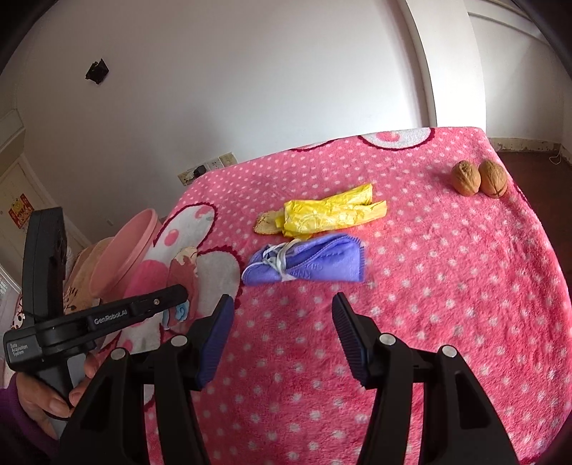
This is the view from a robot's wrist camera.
From the viewpoint of this photo, the folded purple face mask located at 307,263 is 160 mm away.
Looking at the crumpled yellow wrapper located at 329,214 and the surface at 334,57, what sits nearer the lens is the crumpled yellow wrapper located at 329,214.
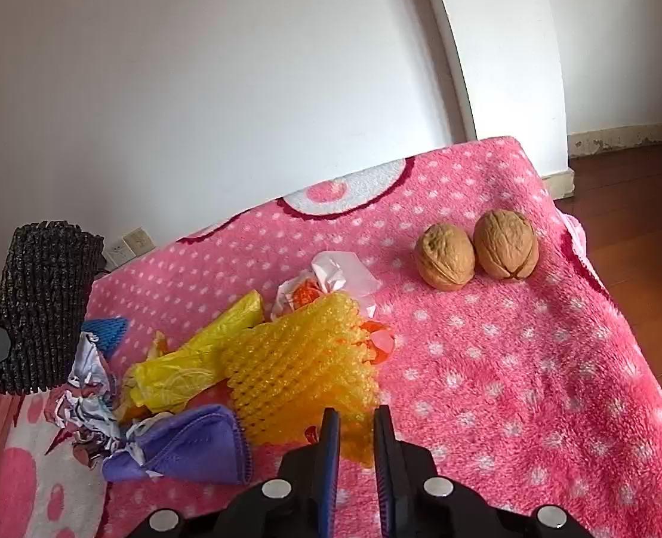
From the viewpoint of this photo, the surface at 508,470 is 107 mm away.
Looking at the yellow plastic bag located at 193,357 and the surface at 246,177, what sits nearer the lens is the yellow plastic bag located at 193,357.
